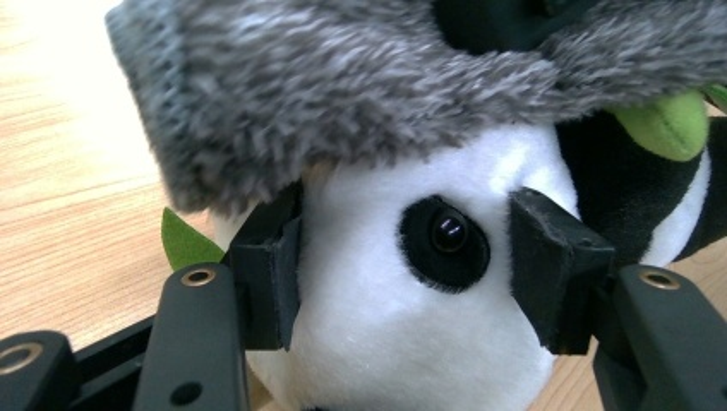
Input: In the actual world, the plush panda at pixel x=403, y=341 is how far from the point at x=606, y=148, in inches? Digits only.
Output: 3.3
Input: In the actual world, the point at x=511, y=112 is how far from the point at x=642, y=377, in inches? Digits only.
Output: 2.3
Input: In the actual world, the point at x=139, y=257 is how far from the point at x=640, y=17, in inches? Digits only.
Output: 7.2
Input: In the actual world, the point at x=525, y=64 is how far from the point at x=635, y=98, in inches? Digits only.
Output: 1.1
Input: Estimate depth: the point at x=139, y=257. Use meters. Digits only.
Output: 0.156
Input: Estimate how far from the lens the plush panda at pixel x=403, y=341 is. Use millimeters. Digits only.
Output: 77
